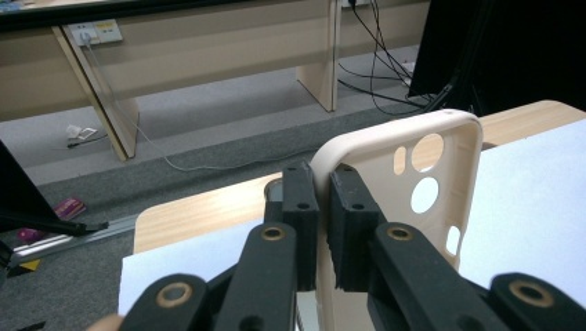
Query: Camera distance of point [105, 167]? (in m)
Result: Roughly 1.608 m.
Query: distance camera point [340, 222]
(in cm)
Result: Roughly 8.0 cm.
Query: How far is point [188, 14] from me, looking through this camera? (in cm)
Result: Roughly 133.9 cm.
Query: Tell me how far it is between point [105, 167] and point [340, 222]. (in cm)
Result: Roughly 183.7 cm.
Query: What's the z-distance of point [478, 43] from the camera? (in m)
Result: Roughly 1.261 m.
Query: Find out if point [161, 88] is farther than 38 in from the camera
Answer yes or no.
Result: Yes.
